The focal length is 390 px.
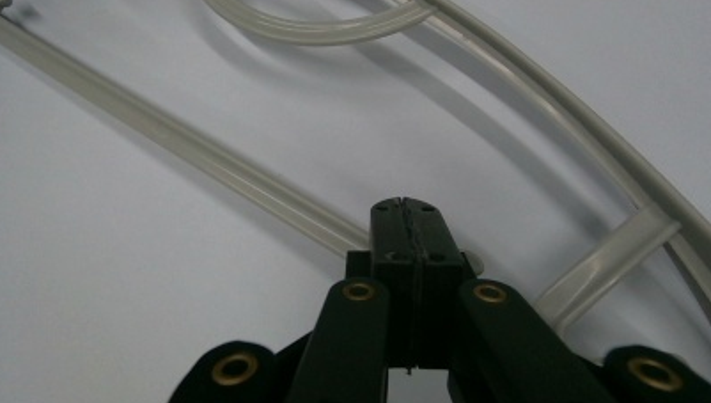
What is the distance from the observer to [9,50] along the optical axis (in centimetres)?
17.4

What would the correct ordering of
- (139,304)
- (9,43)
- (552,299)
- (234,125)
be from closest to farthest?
(552,299) < (139,304) < (234,125) < (9,43)

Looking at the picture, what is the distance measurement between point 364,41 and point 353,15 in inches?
0.71

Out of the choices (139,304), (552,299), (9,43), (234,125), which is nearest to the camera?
(552,299)

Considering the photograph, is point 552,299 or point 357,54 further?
point 357,54

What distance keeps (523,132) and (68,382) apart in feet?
0.564

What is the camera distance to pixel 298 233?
13.1 centimetres

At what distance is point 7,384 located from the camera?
0.392 ft

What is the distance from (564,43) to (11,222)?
0.733 ft

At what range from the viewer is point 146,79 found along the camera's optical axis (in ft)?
0.536

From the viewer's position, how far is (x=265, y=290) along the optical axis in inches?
4.91

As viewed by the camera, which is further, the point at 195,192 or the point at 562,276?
the point at 195,192

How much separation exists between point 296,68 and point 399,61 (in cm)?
4.2

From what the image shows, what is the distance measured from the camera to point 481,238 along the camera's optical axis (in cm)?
12.6

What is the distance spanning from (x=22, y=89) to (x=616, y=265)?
0.748ft

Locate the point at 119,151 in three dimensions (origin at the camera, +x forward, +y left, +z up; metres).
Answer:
(0.150, 0.091, 0.019)

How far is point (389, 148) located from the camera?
142 mm

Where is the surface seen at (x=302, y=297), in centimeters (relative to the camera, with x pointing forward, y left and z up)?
(12.3, 1.7, -3.0)

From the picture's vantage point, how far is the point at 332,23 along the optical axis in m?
0.162

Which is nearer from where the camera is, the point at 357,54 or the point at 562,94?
the point at 562,94

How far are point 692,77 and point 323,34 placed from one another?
145 millimetres

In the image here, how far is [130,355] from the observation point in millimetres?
120

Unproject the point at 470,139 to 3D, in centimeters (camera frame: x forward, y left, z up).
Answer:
(14.1, -4.2, 2.3)
